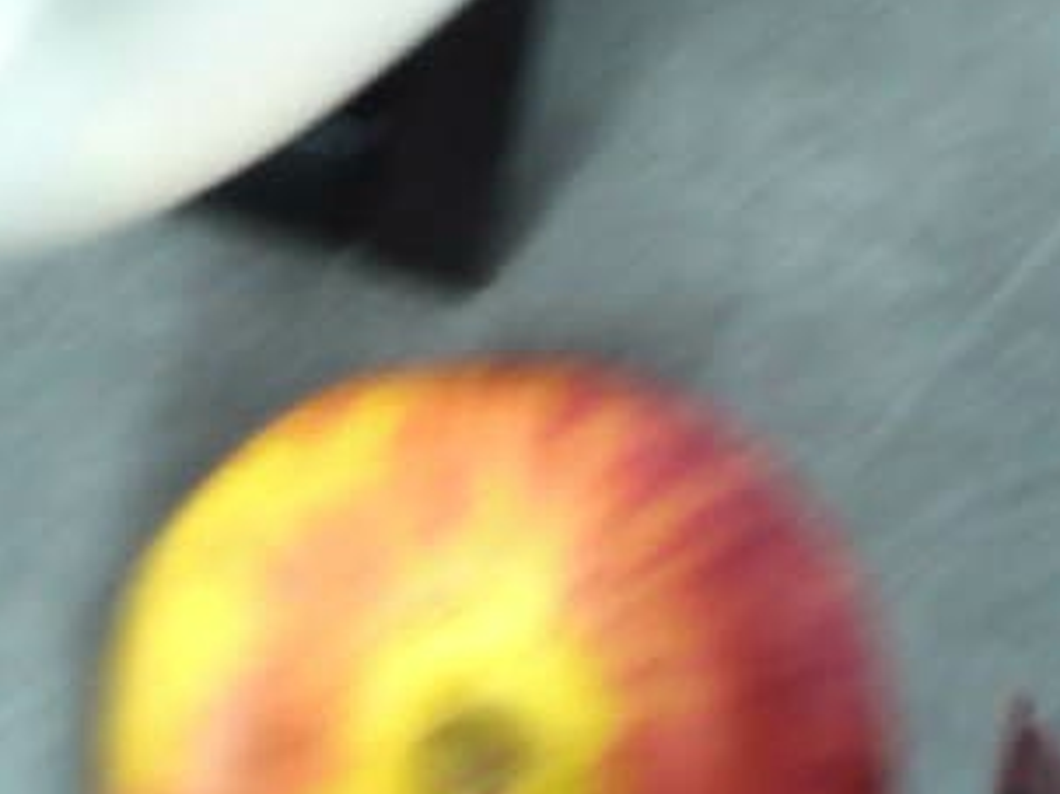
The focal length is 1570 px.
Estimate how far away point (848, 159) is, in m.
0.22
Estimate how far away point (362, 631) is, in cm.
13.3
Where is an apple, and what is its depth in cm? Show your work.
Position in the image: (498, 729)
Endpoints: (103, 757), (890, 757)
Apparent size = 890 - 103 = 787 px
Actual size ≈ 6.9 cm
Distance from the camera = focal length * actual size / apparent size = 1570 * 6.9 / 787 = 13.8 cm
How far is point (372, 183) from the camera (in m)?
0.19
